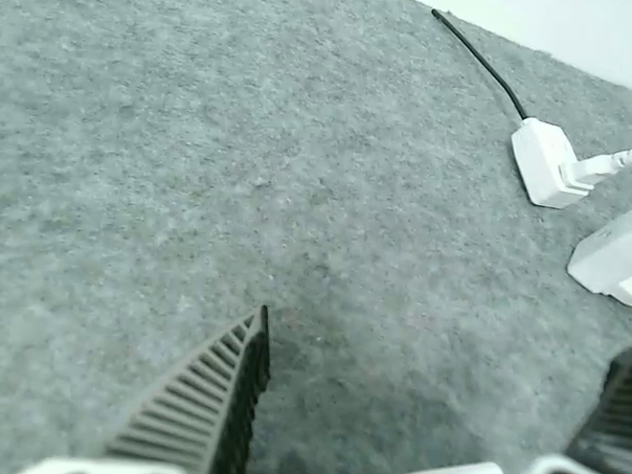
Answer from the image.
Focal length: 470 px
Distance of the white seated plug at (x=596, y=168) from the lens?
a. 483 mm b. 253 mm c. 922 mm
b
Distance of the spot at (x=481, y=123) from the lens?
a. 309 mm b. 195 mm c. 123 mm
a
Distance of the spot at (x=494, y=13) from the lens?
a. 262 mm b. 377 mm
b
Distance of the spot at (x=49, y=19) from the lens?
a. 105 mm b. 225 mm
b
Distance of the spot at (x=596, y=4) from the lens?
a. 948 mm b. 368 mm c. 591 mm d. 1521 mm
b
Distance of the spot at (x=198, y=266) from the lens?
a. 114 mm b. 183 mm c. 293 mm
b
